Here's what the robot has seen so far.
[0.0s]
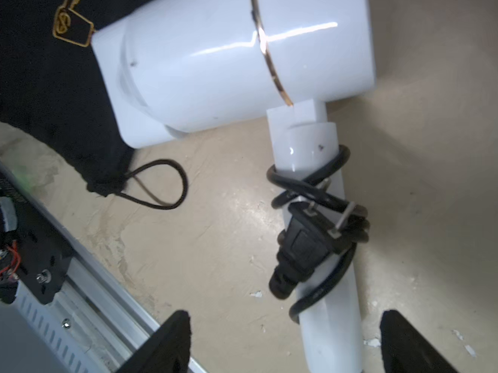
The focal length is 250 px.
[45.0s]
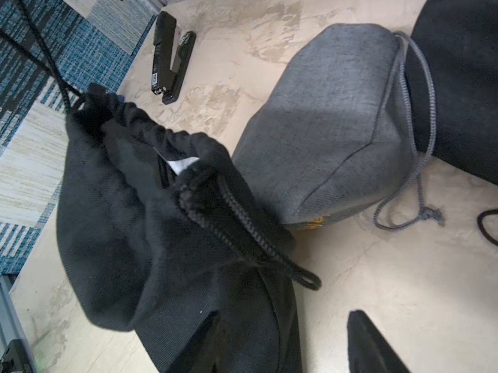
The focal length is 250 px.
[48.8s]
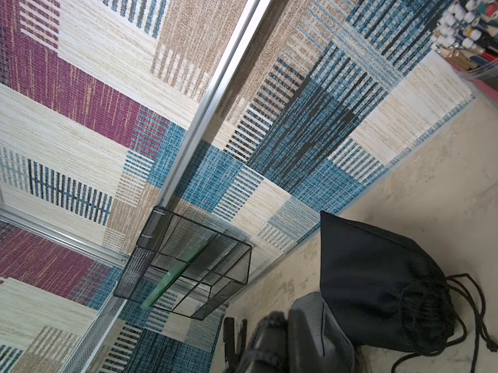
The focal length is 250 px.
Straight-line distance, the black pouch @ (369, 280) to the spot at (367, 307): 1.6 in.
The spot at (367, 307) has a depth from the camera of 12.9 in.
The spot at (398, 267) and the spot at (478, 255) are 4.1 in apart.
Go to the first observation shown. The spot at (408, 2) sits 5.0 in from the camera.
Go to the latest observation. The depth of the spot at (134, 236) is 36.3 in.
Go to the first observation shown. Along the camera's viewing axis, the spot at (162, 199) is 8.9 in out.
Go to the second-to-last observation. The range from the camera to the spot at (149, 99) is 21.7 in.
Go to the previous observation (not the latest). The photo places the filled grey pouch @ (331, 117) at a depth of 8.0 in.
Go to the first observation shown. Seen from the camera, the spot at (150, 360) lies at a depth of 2.9 in.
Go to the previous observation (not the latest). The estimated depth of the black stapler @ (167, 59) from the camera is 19.0 in.
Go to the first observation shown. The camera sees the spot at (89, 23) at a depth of 9.4 in.
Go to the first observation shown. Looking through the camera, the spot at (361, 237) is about 4.6 in away.
